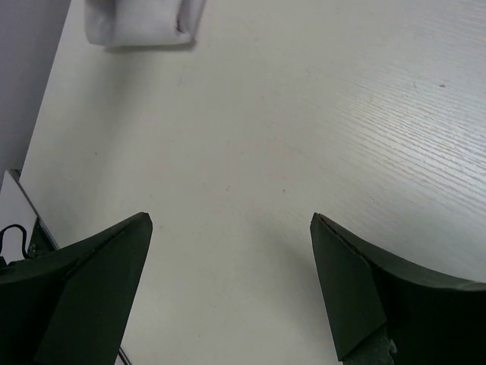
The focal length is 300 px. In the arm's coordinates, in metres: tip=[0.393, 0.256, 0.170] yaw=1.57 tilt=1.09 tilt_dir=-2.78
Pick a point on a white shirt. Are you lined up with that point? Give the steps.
White shirt: at (140, 21)
Where the gripper would land if it went straight down: (327, 217)
Offset right in the picture ≈ -0.223 m
Offset up in the picture ≈ 0.247 m
Picture right, in the arm's axes = (cos(yaw), sin(yaw)) = (cos(1.57), sin(1.57)) = (0.001, 1.000)
Picture up, in the arm's axes = (-sin(yaw), cos(yaw)) = (-1.000, 0.001)
Move = offset right × picture right + offset up × picture up = -0.223 × (0.001, 1.000) + 0.247 × (-1.000, 0.001) = (-0.247, -0.223) m
New position = tip + move = (0.393, 0.256) + (-0.247, -0.223) = (0.146, 0.033) m
Distance to move = √((-0.247)² + (-0.223)²) = 0.333 m
Lined up (within 0.02 m)? 0.333 ≥ 0.02, so no
